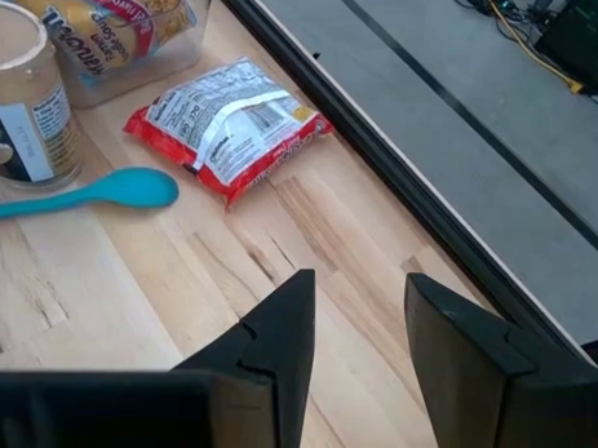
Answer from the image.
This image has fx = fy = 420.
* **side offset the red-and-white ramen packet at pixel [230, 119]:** 3.2 in to the left
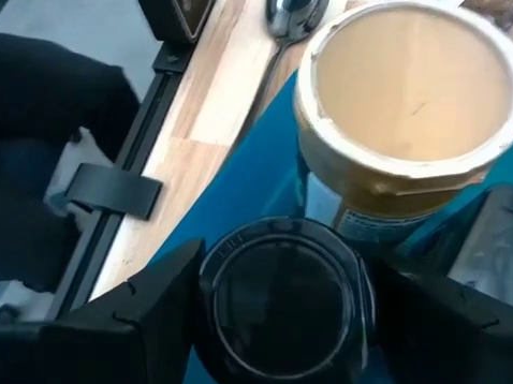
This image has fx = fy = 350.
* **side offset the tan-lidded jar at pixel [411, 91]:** 1.2 in to the right
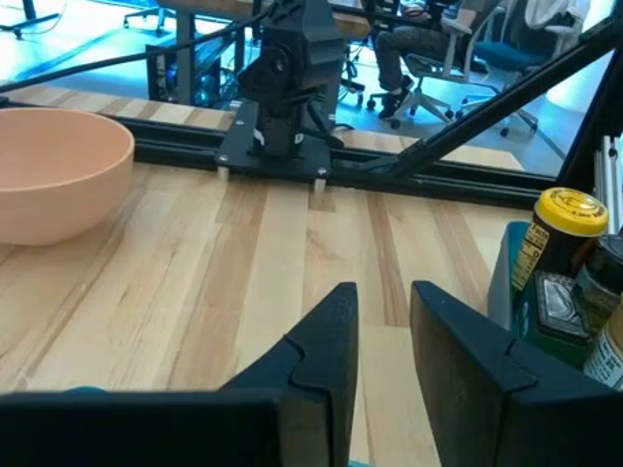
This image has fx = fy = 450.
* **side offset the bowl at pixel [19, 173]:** 11.8 in to the left
